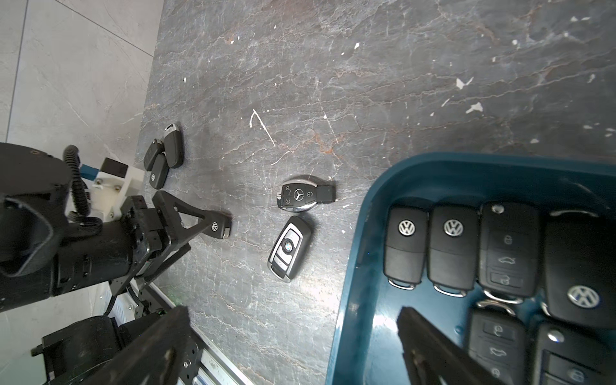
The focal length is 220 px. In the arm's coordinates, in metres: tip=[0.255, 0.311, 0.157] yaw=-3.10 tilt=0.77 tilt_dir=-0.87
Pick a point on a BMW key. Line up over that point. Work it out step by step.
BMW key: pixel (289, 248)
Where the gripper would land: (352, 276)
Gap right in the image ≈ -0.087 m
Gap up in the image ≈ 0.010 m
Image right, in the arm's axes = (cos(yaw), sin(yaw)) = (cos(-3.10), sin(-3.10)) = (-0.999, -0.042)
Image up, in the arm's axes = (-sin(yaw), cos(yaw)) = (0.042, -0.999)
Move = gap right * image right + gap up * image up = -0.087 * (-0.999, -0.042) + 0.010 * (0.042, -0.999) = (0.087, -0.006) m
Goal = tip + move = (0.255, 0.311) + (0.087, -0.006) = (0.342, 0.305) m
Length of the move = sqrt(0.087^2 + (-0.006)^2) = 0.087 m
Lined up to begin with (within 0.02 m)? 0.087 >= 0.02, so no
